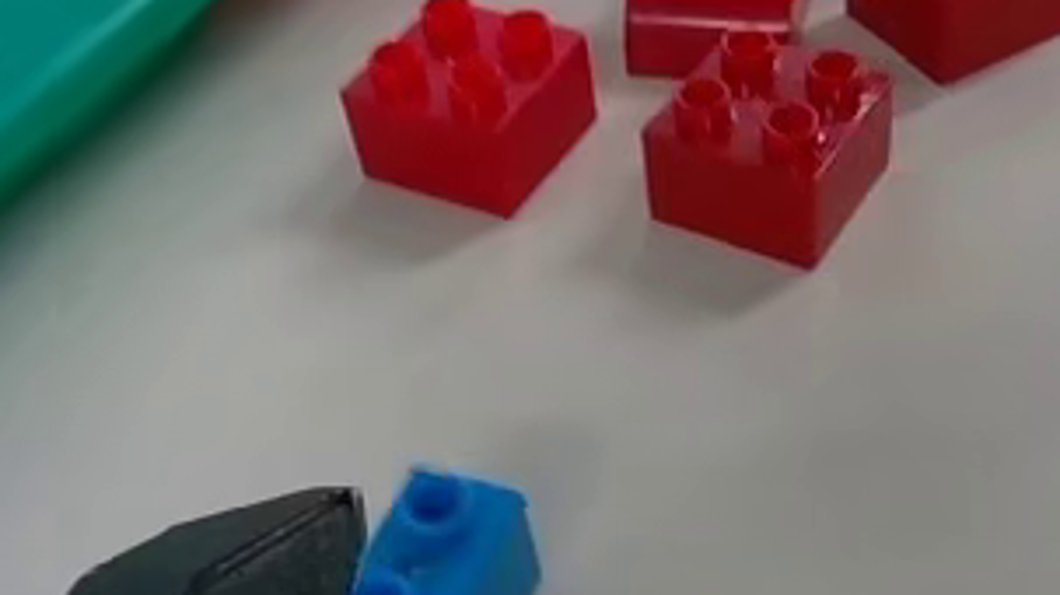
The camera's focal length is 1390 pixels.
Would the blue block at [453, 572] have to shift left in the image to move horizontally toward the square red block at [771, 138]?
No.

Measuring horizontal pixel position from the image's left edge, is the square red block at [771, 138] nearer to that edge than the blue block at [453, 572]?
No.

